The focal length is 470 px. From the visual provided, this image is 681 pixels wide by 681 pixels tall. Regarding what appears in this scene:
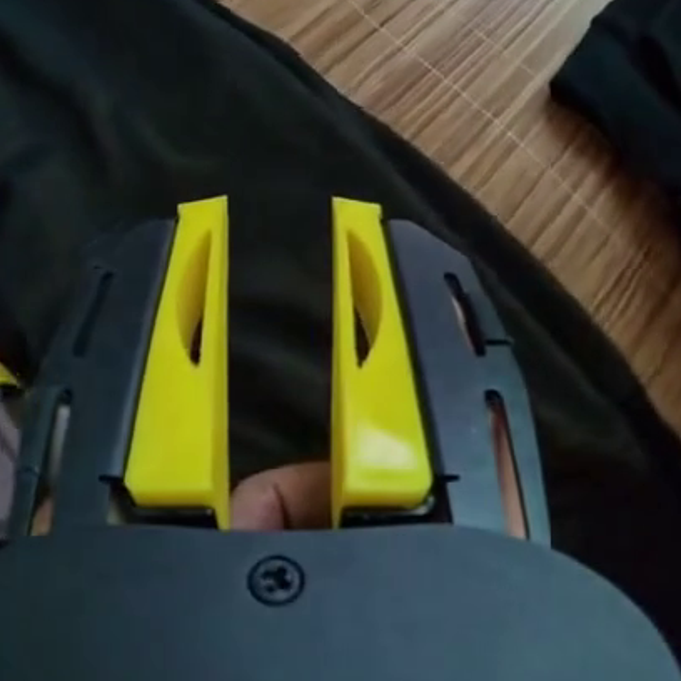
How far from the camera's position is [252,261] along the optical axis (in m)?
0.32

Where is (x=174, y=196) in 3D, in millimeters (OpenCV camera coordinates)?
(-123, -105, 320)

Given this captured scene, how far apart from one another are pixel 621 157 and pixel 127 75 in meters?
0.45

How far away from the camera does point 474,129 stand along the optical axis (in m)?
0.37

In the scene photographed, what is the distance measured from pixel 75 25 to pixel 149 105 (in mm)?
144

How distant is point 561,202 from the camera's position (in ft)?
1.21

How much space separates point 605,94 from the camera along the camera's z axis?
1.152 ft

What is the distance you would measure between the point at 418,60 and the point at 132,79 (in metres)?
0.26

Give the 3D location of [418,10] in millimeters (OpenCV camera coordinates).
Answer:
(84, -305, 368)

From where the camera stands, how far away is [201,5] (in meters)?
0.35

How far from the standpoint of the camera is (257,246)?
1.050 feet

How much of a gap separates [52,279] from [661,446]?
0.48 m

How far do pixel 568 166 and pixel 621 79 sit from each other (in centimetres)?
10.9

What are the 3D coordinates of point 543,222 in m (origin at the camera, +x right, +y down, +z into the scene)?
(0.172, -0.091, 0.367)

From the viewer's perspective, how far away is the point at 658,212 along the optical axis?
368mm

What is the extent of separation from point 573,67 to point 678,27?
159 mm

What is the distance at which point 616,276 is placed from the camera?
0.37 meters

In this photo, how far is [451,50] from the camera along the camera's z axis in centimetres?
36.8
